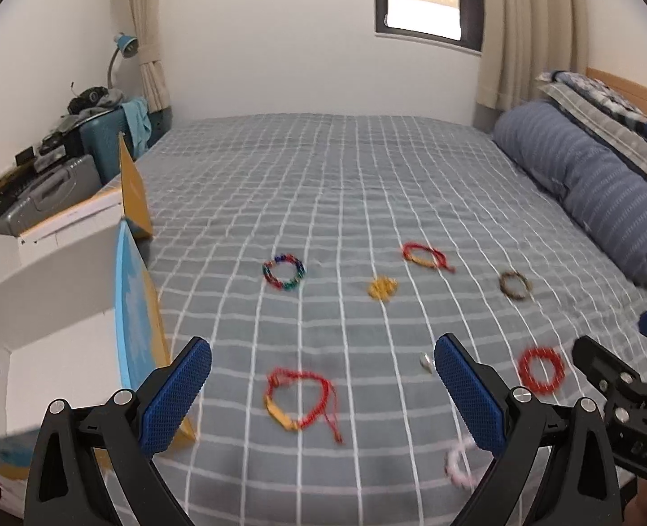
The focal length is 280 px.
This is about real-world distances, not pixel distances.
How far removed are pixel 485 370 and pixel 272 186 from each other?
0.625m

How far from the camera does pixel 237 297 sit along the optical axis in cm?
33.7

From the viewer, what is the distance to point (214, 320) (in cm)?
30.7

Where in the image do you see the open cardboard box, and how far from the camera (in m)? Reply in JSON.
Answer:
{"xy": [138, 311], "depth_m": 0.217}

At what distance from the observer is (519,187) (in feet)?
2.273

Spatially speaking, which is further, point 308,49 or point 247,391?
point 308,49

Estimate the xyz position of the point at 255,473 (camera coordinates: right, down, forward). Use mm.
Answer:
(-57, 177, 177)

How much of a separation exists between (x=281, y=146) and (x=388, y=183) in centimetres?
42.4

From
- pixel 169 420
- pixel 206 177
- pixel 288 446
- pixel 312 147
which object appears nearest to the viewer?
pixel 169 420

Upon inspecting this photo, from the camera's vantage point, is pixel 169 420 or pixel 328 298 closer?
pixel 169 420

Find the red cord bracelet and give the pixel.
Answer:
(300, 400)

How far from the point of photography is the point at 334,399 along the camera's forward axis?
240 mm

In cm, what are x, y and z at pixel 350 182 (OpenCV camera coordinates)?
(6.6, -19.7, 65.3)

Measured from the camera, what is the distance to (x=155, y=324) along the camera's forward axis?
0.853 feet

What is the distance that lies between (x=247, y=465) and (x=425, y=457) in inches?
6.08

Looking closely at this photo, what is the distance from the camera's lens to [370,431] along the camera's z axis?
213 mm

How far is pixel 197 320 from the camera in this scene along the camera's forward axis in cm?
30.5

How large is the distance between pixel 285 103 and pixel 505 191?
94.7 centimetres

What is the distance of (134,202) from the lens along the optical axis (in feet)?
1.117
